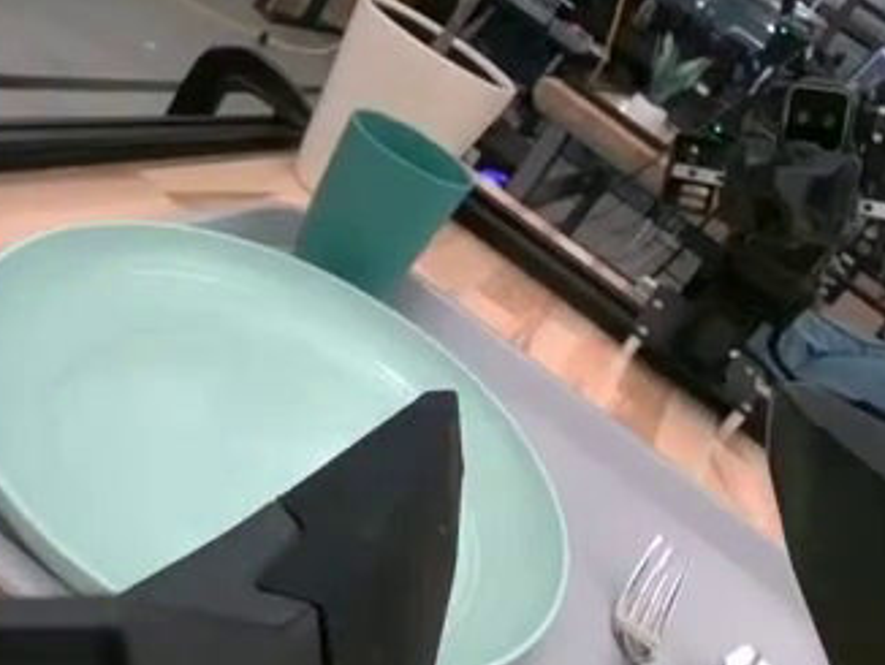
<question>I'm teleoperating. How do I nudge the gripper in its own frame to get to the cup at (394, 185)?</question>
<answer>8.4 centimeters left / 6.0 centimeters down / 35.8 centimeters forward</answer>
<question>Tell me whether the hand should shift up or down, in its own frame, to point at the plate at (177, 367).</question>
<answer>Down</answer>
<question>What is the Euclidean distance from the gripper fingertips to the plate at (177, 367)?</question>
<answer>31.5 centimeters</answer>
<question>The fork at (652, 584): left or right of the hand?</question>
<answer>Right</answer>
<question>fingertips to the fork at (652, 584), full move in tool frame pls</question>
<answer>5.2 centimeters right / 25.5 centimeters down / 28.1 centimeters forward</answer>
